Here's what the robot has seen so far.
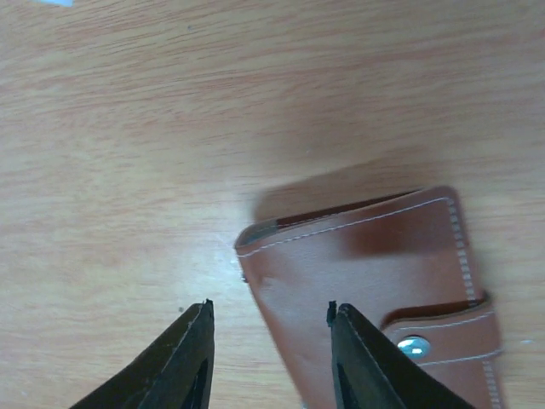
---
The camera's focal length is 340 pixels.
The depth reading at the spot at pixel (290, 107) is 5 inches.
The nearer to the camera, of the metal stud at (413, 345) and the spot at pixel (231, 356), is the metal stud at (413, 345).
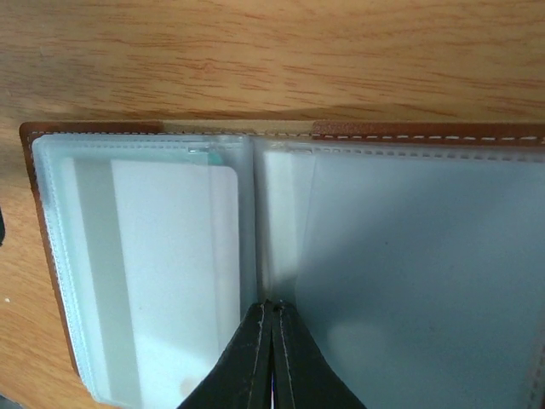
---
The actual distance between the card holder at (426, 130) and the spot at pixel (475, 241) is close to 1 inch.
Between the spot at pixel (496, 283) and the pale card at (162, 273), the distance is 3 inches.
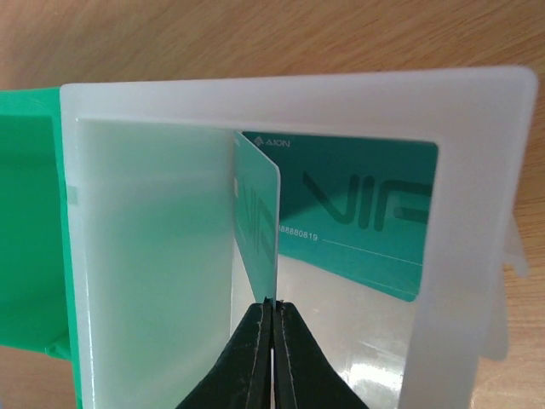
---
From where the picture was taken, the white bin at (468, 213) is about 2 inches away.
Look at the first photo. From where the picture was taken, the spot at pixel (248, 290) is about 6 inches away.
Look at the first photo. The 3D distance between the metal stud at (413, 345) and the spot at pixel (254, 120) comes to 4 inches.
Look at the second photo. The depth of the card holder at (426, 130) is 3 inches.
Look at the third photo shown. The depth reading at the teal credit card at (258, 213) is 5 inches.
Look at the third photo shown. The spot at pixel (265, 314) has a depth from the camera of 3 inches.
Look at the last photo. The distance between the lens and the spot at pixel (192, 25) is 7 inches.
